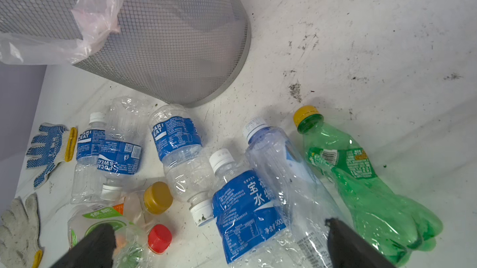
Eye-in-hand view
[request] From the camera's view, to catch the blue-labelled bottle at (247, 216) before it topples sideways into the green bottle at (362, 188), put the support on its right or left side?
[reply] right
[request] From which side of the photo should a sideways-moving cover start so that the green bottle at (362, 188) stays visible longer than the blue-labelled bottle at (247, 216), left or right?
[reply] left
